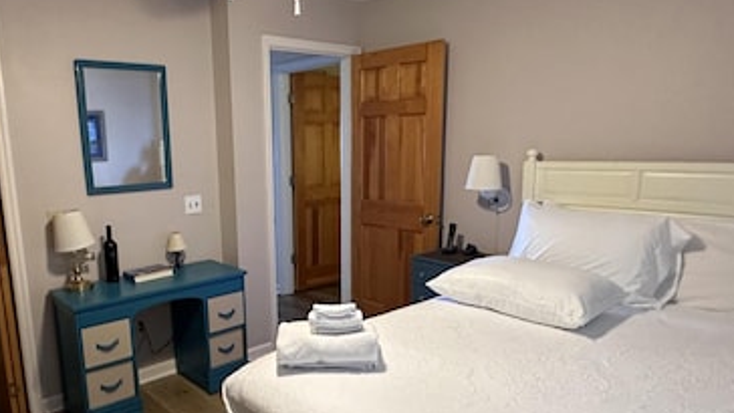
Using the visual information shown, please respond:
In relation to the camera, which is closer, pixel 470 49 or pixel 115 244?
pixel 115 244

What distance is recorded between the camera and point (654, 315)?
7.29 feet

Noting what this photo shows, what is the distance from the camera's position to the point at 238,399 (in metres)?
1.54

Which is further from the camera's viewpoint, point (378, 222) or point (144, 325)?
point (378, 222)

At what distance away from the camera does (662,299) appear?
234cm

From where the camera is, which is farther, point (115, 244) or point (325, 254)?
point (325, 254)

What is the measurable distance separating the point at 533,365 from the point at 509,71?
6.25 ft

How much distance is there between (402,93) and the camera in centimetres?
349

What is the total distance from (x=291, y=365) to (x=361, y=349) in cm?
23

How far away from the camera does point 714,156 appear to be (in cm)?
252

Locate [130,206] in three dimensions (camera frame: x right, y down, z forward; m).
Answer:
(-1.37, 0.00, 2.83)

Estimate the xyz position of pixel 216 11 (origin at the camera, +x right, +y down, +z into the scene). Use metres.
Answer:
(-0.91, -1.15, 3.06)

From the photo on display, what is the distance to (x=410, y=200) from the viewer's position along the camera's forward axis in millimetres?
3537

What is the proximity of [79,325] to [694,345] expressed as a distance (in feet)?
8.14

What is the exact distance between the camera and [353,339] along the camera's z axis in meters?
1.65

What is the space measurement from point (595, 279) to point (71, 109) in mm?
2586

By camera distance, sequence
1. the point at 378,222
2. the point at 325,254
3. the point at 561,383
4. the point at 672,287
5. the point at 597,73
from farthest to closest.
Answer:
the point at 325,254, the point at 378,222, the point at 597,73, the point at 672,287, the point at 561,383

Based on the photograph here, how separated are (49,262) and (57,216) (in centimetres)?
27

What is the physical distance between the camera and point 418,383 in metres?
1.53

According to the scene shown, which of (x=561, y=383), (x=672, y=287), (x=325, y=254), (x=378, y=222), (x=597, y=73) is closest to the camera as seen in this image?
(x=561, y=383)

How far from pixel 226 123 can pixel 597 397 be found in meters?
2.41

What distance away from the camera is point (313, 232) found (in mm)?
4873

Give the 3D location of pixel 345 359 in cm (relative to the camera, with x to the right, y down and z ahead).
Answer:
(-7, 48, 160)
